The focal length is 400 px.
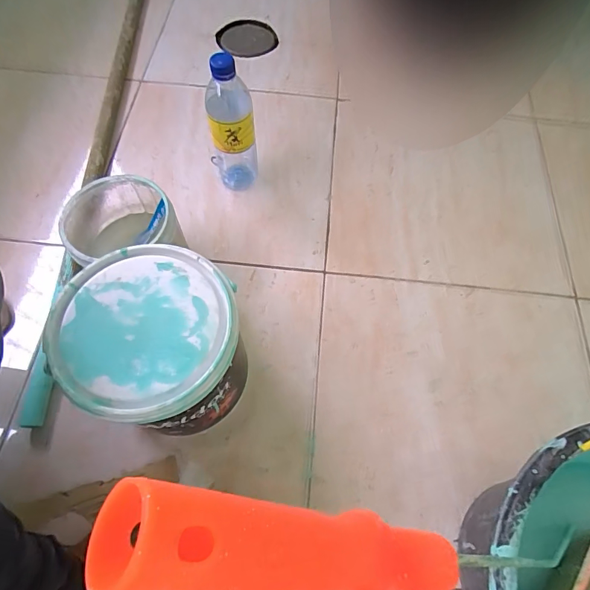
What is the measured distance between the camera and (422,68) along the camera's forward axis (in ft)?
3.542

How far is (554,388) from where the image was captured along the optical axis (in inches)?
22.06

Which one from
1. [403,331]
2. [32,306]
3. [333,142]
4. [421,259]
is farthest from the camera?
[32,306]

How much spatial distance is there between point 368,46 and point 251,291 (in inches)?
29.96

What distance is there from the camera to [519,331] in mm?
605

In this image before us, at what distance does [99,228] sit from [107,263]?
0.189 metres

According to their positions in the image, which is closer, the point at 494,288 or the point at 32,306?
the point at 494,288

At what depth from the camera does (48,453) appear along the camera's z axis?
0.505 metres

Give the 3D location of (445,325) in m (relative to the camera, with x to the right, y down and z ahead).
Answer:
(0.229, 0.046, 0.602)

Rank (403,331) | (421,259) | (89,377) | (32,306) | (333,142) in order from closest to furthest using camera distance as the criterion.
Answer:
(89,377), (403,331), (421,259), (333,142), (32,306)

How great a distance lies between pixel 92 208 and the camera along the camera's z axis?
21.44 inches

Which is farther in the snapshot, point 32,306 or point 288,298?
point 32,306

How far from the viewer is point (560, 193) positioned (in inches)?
29.50

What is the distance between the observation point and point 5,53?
97.2 cm

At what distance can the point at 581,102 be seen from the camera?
35.05 inches

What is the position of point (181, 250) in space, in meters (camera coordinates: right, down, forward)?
(-0.120, -0.047, 0.417)

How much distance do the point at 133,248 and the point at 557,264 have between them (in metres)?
0.661

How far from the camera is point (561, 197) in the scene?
74.6cm

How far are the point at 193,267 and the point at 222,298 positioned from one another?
0.047 m

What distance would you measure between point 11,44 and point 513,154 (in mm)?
1176

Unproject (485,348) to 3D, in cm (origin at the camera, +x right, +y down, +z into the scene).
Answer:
(28.3, 8.0, 58.6)

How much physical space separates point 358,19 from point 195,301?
850 millimetres

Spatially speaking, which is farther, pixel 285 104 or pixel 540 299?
pixel 285 104
